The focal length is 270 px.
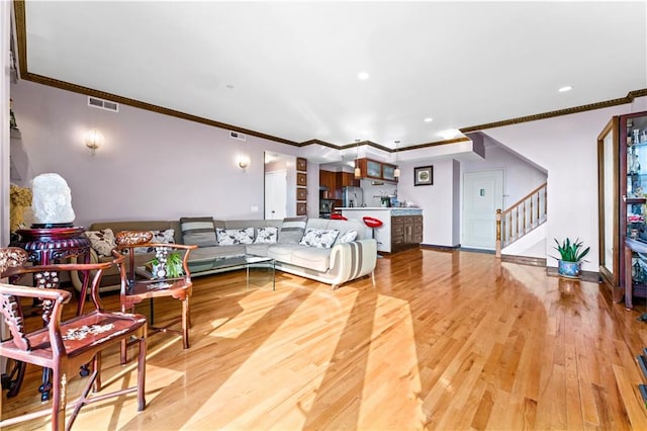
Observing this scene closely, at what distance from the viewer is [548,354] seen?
1982mm

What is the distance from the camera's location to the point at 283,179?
7.09 m

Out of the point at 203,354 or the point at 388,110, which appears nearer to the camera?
the point at 203,354

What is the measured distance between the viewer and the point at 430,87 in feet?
11.8

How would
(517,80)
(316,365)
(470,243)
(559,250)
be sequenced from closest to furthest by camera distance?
(316,365) < (517,80) < (559,250) < (470,243)

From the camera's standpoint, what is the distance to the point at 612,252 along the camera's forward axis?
11.5 ft

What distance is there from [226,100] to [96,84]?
1.64 metres

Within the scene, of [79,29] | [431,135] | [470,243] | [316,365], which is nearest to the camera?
[316,365]

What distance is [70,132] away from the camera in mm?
3605

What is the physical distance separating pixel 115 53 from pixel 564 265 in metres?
6.59

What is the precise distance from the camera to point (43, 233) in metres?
1.78

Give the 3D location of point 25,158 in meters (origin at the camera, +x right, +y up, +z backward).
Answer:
(-3.67, 0.70, -3.29)

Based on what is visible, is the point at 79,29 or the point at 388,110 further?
the point at 388,110

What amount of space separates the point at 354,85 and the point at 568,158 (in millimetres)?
3795

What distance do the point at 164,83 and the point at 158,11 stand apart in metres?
1.50

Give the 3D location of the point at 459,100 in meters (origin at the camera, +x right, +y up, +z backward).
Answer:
(2.05, 1.73, -4.03)

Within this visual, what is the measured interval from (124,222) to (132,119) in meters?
1.59

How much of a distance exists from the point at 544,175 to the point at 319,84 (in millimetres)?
5953

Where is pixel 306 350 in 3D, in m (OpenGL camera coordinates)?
(-0.13, -1.03, -2.05)

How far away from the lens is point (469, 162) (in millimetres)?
7410

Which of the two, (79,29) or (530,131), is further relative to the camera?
(530,131)

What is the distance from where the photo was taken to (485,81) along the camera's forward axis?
3.44 meters

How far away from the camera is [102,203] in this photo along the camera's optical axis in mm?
3861
